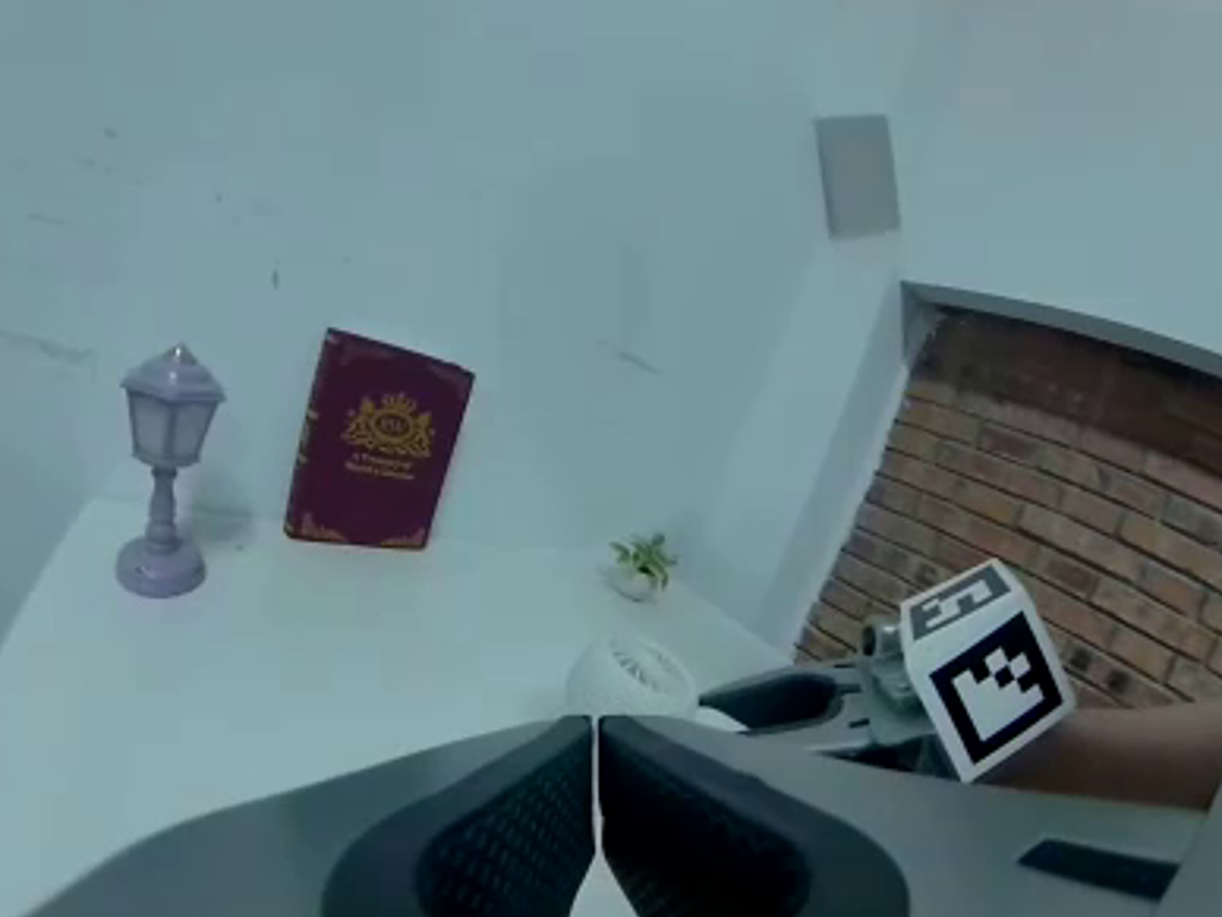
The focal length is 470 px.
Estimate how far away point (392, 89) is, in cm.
37.9
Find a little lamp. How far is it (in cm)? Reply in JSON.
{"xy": [174, 392], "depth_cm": 26.2}
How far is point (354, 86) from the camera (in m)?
0.358
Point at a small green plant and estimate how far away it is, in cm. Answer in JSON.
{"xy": [640, 556], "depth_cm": 61.9}
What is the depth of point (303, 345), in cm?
43.6
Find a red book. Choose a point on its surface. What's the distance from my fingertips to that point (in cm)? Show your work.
Where the fingertips would meet: pixel (619, 707), depth ~ 11.0 cm
Red book: pixel (382, 417), depth ~ 47.0 cm
Ahead = object depth - fingertip depth = 47.0 - 11.0 = 36.0 cm
Right of the fingertips ~ -22.1 cm
Down from the fingertips ~ -12.8 cm
Total distance = sqrt(ahead**2 + right**2 + down**2) = sqrt(36.0**2 + (-22.1)**2 + (-12.8)**2) = 44.1 cm
